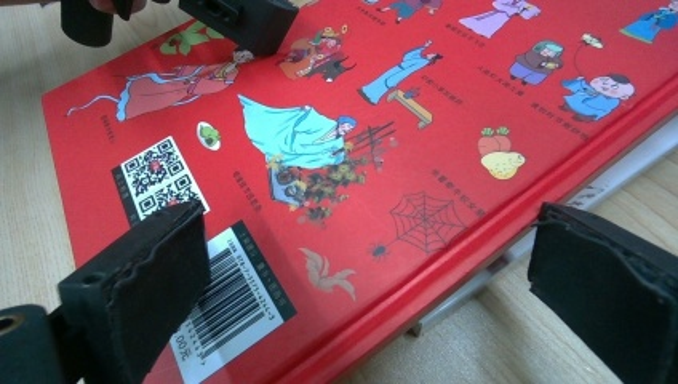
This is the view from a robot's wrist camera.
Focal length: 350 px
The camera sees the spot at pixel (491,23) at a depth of 13.6 centimetres.
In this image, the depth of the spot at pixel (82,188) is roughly 12.5 centimetres.
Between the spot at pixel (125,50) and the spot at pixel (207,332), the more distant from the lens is the spot at pixel (125,50).
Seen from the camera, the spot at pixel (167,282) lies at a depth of 7.1 centimetres.
